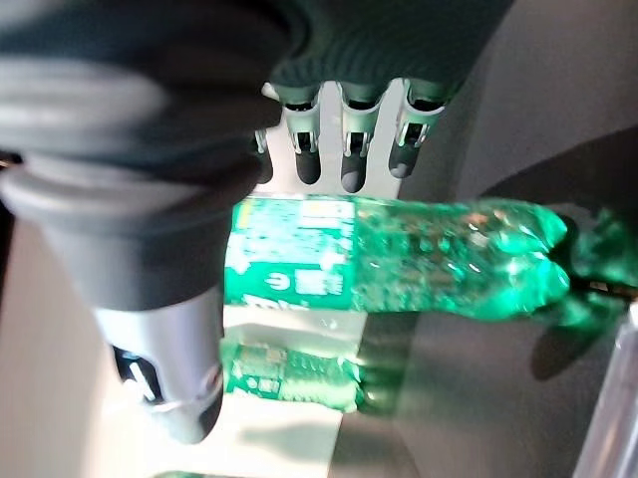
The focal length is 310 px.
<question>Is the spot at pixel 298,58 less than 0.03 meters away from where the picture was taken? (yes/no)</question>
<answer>no</answer>
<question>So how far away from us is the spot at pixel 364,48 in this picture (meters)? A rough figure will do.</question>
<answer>0.07 meters</answer>
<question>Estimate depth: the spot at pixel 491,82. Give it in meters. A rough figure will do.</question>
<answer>0.22 meters</answer>
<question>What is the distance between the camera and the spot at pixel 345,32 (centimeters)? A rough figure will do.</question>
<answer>6 centimeters</answer>
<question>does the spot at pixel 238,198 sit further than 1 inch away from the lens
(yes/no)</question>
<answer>yes</answer>
